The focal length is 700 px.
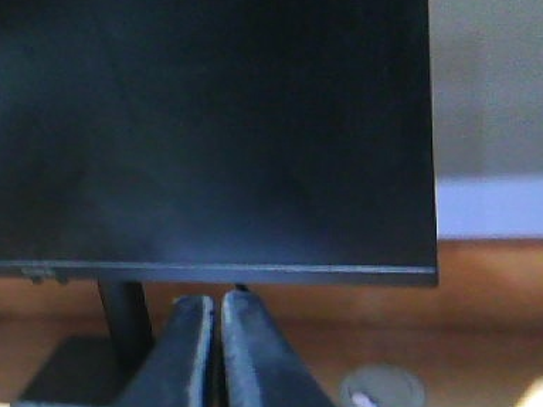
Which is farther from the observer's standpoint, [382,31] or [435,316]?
[435,316]

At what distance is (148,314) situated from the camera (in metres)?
0.64

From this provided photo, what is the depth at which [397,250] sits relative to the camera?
42.7 centimetres

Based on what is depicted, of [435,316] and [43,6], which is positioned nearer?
[43,6]

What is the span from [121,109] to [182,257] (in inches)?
4.20

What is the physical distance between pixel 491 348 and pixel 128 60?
0.39 metres

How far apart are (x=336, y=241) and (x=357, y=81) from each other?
0.10 meters

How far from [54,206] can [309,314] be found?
11.24 inches

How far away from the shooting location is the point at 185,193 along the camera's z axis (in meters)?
0.45

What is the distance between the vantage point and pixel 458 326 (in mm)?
642

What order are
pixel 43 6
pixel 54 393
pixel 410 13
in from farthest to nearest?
pixel 54 393, pixel 43 6, pixel 410 13

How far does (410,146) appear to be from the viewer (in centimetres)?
39.8

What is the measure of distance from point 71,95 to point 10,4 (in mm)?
66

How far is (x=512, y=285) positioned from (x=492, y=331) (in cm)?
4.7

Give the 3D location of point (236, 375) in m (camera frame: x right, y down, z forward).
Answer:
(-0.005, 0.021, 0.088)

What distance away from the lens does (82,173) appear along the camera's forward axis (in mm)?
458

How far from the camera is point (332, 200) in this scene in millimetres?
423

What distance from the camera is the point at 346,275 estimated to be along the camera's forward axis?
0.44 meters

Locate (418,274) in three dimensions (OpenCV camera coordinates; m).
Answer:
(0.087, 0.042, 0.429)

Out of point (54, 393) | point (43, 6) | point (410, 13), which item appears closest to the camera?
point (410, 13)

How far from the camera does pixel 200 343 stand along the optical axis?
0.10m

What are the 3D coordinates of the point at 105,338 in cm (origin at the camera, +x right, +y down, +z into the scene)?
(-16.3, 13.2, 68.5)

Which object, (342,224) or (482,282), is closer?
(342,224)
